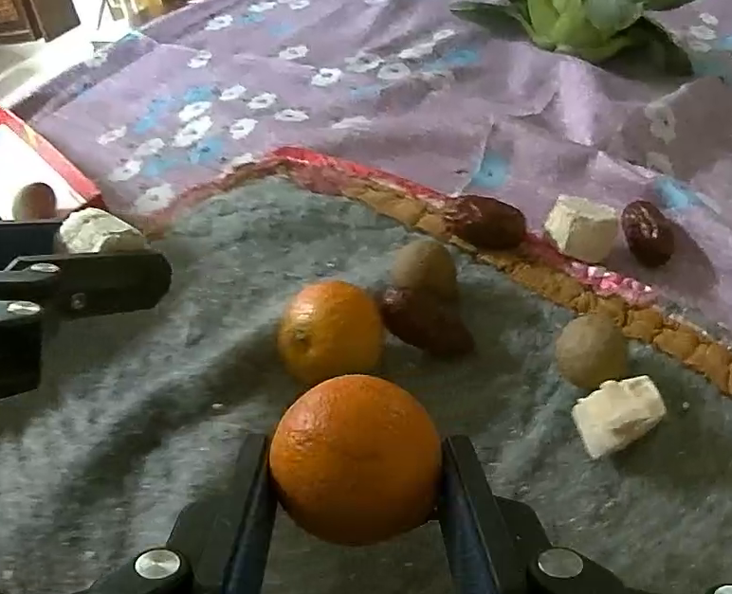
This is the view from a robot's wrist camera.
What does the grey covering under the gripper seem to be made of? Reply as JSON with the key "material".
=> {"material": "fabric"}
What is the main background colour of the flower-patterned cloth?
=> The flower-patterned cloth is mainly purple.
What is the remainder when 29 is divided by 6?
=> The remainder is 5.
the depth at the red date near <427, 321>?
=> 181 millimetres
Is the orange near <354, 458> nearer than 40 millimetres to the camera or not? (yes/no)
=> No
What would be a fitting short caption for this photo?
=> Robot gripper grasping a fruit
